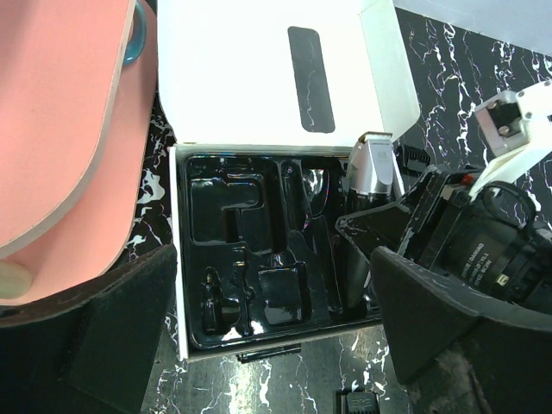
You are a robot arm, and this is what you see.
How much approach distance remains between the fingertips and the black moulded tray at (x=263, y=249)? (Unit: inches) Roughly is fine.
About 5 in.
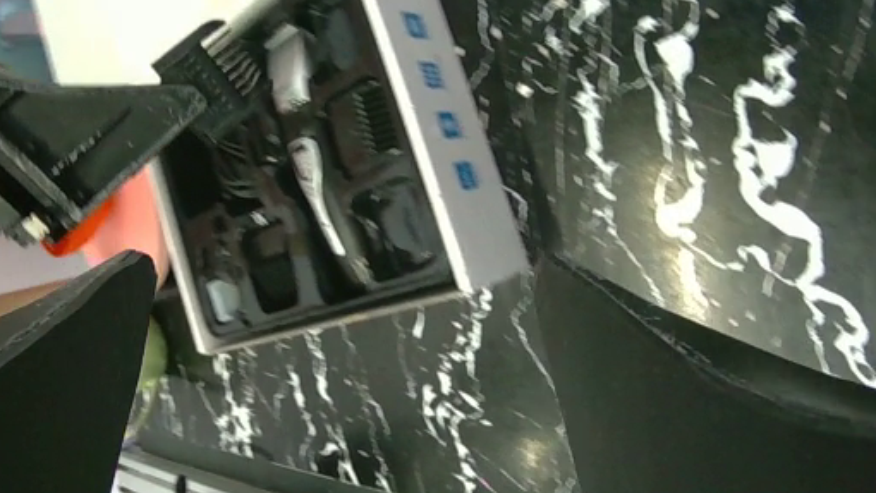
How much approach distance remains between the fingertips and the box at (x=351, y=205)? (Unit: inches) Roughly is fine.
About 7 in.
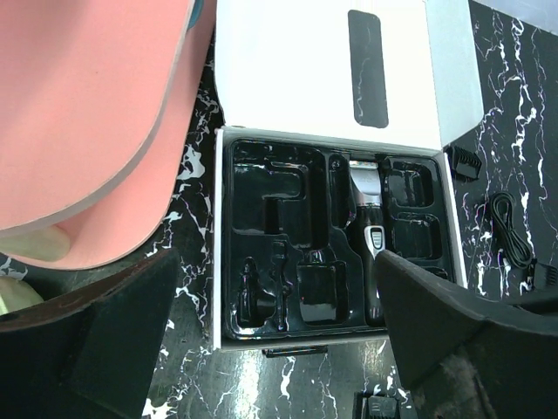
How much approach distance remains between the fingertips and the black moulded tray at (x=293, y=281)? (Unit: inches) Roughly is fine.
About 3 in.
